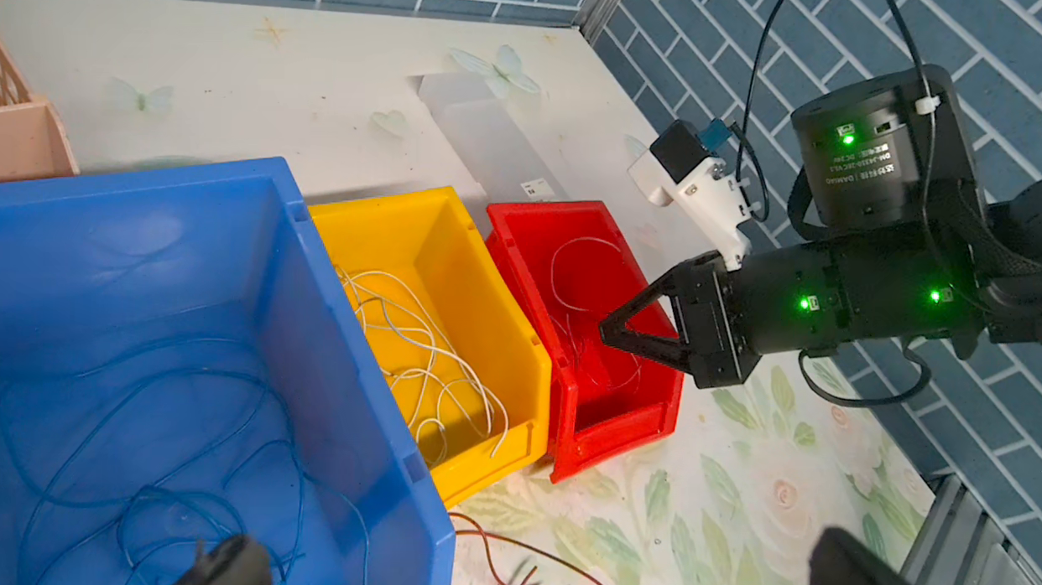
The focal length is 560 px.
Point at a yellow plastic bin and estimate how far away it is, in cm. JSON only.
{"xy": [410, 239], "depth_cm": 40.6}
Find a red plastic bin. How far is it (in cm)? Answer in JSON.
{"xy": [622, 382], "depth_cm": 45.5}
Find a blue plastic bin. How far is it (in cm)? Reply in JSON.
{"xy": [142, 389], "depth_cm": 30.3}
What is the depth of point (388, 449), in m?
0.244
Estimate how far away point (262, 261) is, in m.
0.323
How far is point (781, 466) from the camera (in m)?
0.506
